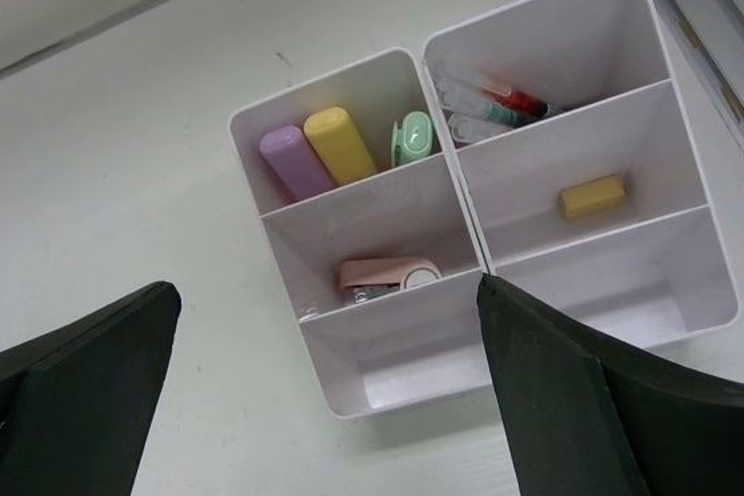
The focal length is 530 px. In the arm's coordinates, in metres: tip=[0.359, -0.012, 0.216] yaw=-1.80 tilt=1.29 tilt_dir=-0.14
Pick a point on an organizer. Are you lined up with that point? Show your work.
Organizer: pixel (650, 298)
Where the gripper would land, going straight down: (438, 372)
Offset right in the image ≈ 0.121 m
Offset up in the image ≈ 0.033 m
Image right, in the arm's axes = (cos(yaw), sin(yaw)) = (cos(-1.80), sin(-1.80)) = (-0.227, -0.974)
Image up, in the arm's axes = (-sin(yaw), cos(yaw)) = (0.974, -0.227)
Move = offset right * image right + offset up * image up = 0.121 * (-0.227, -0.974) + 0.033 * (0.974, -0.227) = (0.005, -0.125) m
Target = tip + move = (0.359, -0.012) + (0.005, -0.125) = (0.364, -0.137) m
Distance to move = sqrt(0.005^2 + (-0.125)^2) = 0.125 m
Lined up (within 0.02 m)? 0.125 >= 0.02, so no
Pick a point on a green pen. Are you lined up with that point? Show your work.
Green pen: pixel (412, 139)
Where the gripper would land, going straight down: (438, 372)
Offset right in the image ≈ 0.015 m (measured parallel to the ground, though from here the point appears left of the landing spot)
Offset up in the image ≈ 0.088 m
Image right, in the arm's axes = (cos(yaw), sin(yaw)) = (cos(-1.80), sin(-1.80)) = (-0.227, -0.974)
Image up, in the arm's axes = (-sin(yaw), cos(yaw)) = (0.974, -0.227)
Move = offset right * image right + offset up * image up = 0.015 * (-0.227, -0.974) + 0.088 * (0.974, -0.227) = (0.082, -0.035) m
Target = tip + move = (0.359, -0.012) + (0.082, -0.035) = (0.441, -0.047) m
Distance to move = sqrt(0.082^2 + (-0.035)^2) = 0.089 m
Lined up (within 0.02 m)? 0.089 >= 0.02, so no
